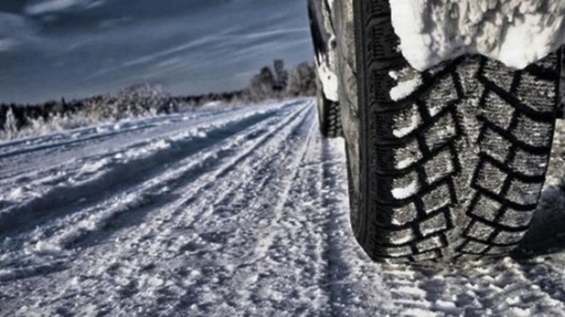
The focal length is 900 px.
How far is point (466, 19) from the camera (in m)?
1.890
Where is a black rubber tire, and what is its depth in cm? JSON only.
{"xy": [328, 115], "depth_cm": 441.8}
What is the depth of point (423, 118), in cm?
194.7
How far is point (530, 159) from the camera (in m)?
1.983
